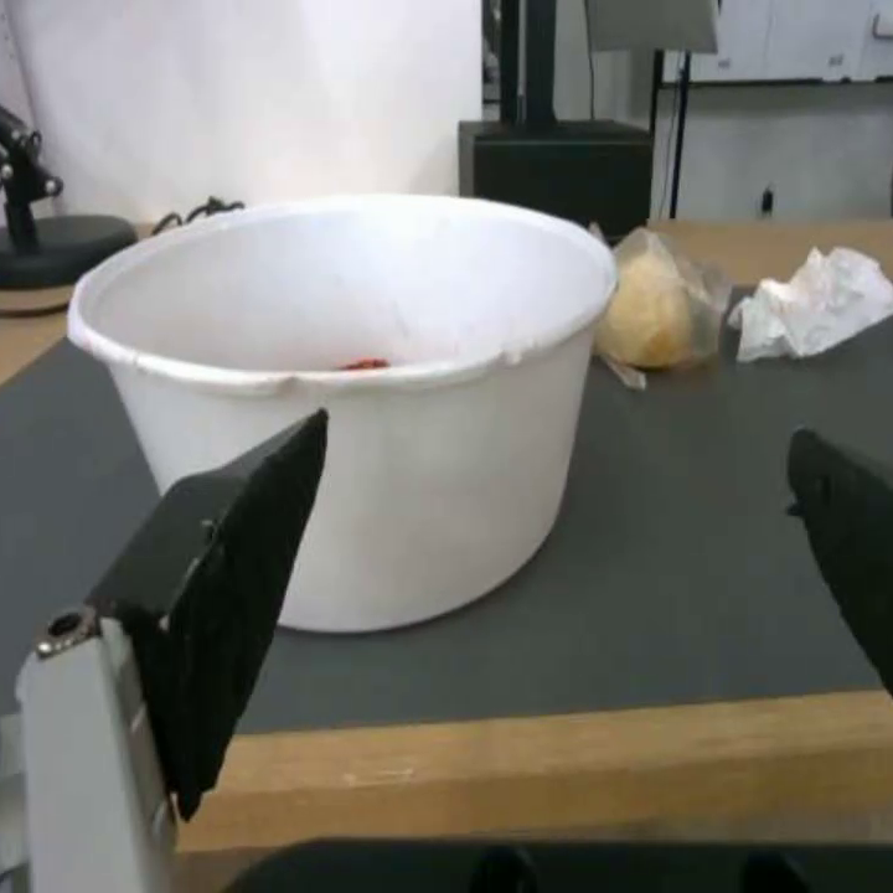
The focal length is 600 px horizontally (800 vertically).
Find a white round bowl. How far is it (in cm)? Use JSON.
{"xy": [361, 397], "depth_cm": 18.2}
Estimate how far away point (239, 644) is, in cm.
9.3
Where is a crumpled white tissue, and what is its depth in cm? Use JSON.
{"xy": [817, 302], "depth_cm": 41.6}
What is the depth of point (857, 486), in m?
0.10
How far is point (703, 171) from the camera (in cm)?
307.0
